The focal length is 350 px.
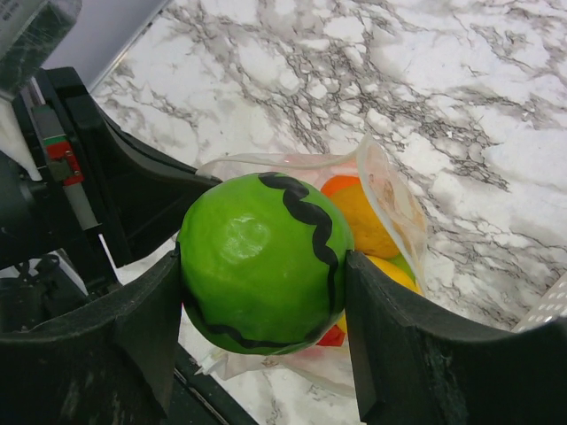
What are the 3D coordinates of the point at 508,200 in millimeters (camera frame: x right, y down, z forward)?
(248, -16, 382)

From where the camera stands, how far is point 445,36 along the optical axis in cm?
43.9

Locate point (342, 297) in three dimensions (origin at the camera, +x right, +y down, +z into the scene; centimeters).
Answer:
(2.1, 3.2, 13.2)

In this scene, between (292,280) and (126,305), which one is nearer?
(126,305)

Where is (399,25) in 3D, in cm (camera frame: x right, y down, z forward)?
(14.9, -25.2, 45.5)

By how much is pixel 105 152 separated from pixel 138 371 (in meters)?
0.106

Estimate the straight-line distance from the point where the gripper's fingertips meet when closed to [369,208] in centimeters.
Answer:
15.9

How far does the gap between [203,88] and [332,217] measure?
0.424 metres

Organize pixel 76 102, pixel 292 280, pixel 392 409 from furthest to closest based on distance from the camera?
1. pixel 76 102
2. pixel 292 280
3. pixel 392 409

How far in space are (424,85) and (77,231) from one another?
0.419m

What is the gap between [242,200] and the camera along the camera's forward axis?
126 millimetres

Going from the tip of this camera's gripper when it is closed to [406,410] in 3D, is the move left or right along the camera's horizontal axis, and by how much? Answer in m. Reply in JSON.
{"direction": "right", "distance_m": 0.031}

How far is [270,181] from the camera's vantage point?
0.442 feet

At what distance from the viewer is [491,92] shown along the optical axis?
412 mm

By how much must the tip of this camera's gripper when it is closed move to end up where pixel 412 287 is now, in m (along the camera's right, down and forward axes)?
(0.112, 0.041, 0.142)

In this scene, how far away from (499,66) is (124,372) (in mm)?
499

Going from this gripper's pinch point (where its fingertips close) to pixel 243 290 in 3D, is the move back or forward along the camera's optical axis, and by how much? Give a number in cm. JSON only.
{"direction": "back", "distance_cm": 3.2}

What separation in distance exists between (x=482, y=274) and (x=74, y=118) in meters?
0.391

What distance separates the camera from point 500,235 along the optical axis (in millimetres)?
376

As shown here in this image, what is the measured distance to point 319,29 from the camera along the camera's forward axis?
0.477m

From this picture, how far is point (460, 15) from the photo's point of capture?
442mm

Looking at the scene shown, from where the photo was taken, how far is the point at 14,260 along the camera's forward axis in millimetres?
157

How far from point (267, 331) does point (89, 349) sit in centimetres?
6.6

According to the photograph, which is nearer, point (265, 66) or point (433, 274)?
point (433, 274)

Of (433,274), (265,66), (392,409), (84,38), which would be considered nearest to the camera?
(392,409)

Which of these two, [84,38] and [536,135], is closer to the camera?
[536,135]

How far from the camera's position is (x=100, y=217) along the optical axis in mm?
163
